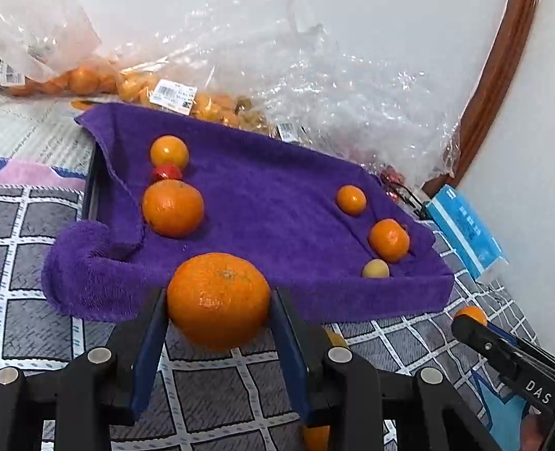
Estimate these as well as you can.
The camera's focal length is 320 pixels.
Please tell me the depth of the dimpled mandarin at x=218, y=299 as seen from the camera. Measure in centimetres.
10.4 centimetres
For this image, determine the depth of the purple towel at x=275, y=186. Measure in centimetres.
33.5 centimetres
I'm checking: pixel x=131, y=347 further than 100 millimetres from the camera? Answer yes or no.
no
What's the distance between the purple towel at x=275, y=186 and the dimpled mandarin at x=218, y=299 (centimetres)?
24.0 centimetres
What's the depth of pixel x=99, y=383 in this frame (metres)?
0.061 metres
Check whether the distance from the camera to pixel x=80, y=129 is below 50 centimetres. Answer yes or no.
yes
